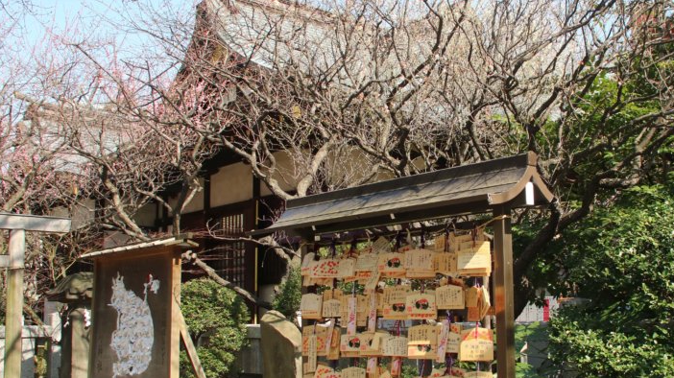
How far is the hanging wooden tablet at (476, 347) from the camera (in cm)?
440.2
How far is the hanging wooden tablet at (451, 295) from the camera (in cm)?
462.1
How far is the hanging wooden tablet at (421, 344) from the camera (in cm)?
472.7
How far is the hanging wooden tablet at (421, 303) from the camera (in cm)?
478.1
